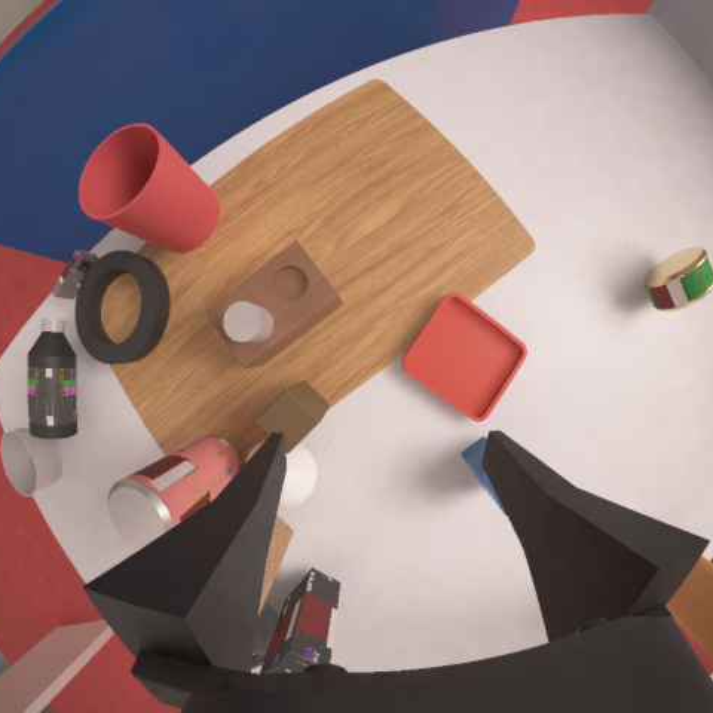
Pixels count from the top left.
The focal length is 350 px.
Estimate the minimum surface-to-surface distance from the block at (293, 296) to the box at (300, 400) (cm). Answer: 3.2 cm
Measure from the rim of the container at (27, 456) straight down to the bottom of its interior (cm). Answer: 4.5 cm
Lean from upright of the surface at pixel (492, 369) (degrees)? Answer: 90 deg
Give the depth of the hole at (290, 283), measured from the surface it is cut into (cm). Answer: 0.5 cm
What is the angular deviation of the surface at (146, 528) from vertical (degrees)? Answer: 90 deg
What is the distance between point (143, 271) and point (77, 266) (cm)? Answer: 9.8 cm
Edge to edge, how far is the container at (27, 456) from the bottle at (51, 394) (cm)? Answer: 1.8 cm
